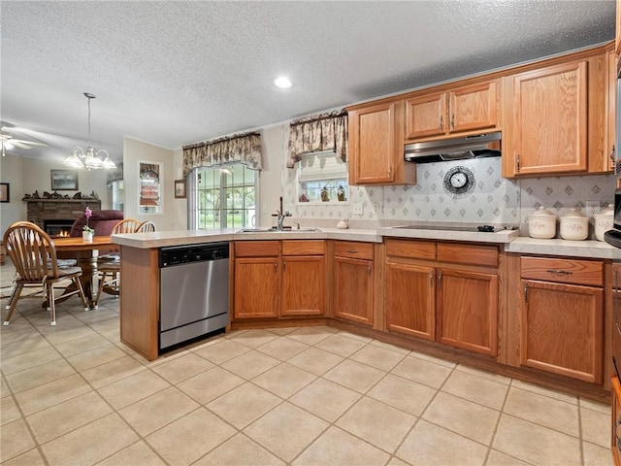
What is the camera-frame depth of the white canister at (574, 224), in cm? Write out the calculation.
Edge pixels: (574, 208), (574, 240)
Actual size parallel to the image plane ≈ 21.7 cm
Size in the image = 240 - 208 = 32 px
Focal length ≈ 330 px
Depth = focal length × actual size / size in the image = 330 × 21.7 / 32 = 223.8 cm
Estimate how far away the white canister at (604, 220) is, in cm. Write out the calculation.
Edge pixels: (603, 209), (603, 241)
Actual size parallel to the image plane ≈ 21.3 cm
Size in the image = 241 - 209 = 32 px
Depth = focal length × actual size / size in the image = 330 × 21.3 / 32 = 219.7 cm
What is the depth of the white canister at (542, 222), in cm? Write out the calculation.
Edge pixels: (542, 205), (542, 239)
Actual size parallel to the image plane ≈ 23.5 cm
Size in the image = 239 - 205 = 34 px
Depth = focal length × actual size / size in the image = 330 × 23.5 / 34 = 228.1 cm
